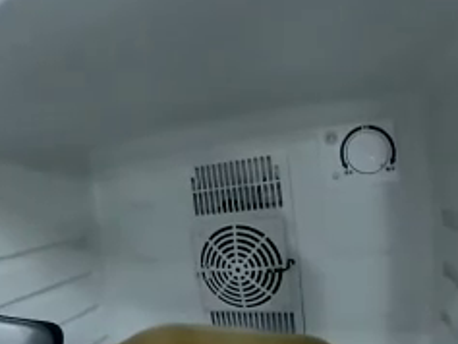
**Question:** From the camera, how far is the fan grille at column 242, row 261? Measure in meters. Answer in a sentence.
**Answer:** The fan grille at column 242, row 261 appears at a camera distance of 0.263 meters.

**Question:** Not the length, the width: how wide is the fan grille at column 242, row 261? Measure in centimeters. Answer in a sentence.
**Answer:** Side to side, the width of the fan grille at column 242, row 261 is about 8.1 centimeters.

